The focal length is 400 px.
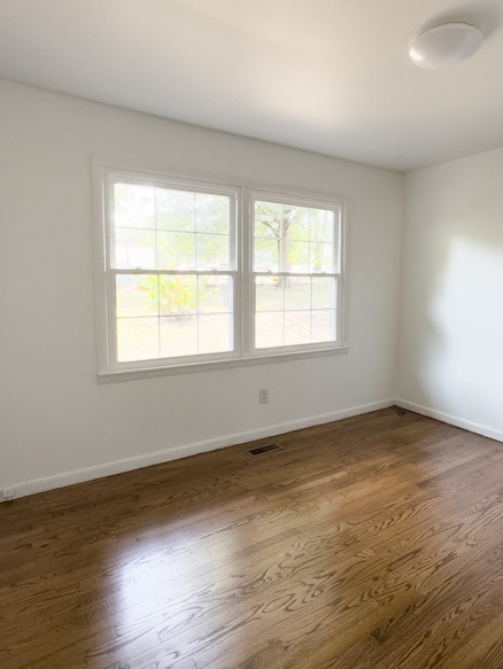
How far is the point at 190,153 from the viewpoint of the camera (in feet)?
9.66

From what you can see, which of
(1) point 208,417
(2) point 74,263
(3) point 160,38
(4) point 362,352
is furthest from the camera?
(4) point 362,352

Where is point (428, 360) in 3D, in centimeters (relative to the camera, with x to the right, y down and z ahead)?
(182, 26, 393)

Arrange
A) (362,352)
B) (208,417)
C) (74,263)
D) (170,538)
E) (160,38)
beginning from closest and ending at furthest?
(160,38), (170,538), (74,263), (208,417), (362,352)

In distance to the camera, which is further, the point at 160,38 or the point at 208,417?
the point at 208,417

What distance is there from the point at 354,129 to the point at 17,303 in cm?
261

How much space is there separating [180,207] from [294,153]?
1.15 m

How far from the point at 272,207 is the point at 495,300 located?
2098 millimetres

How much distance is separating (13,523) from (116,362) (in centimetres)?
106

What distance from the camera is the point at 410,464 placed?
2.95 meters

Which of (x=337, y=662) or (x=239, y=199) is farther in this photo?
(x=239, y=199)

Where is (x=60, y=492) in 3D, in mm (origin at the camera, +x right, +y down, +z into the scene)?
(-1201, 997, 2757)

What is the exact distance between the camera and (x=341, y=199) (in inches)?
143

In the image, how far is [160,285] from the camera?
299 centimetres

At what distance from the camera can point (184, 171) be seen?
2.92m

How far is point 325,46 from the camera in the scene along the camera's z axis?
6.02 feet

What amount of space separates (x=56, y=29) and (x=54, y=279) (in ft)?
4.49

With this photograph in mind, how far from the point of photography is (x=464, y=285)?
351 centimetres

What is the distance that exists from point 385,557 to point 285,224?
2.57 m

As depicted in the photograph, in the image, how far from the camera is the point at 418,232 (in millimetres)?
3905

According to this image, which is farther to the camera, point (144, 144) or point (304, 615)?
point (144, 144)

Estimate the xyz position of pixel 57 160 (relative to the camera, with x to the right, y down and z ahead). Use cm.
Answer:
(-120, -111, 258)

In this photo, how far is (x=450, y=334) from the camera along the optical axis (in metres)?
3.67
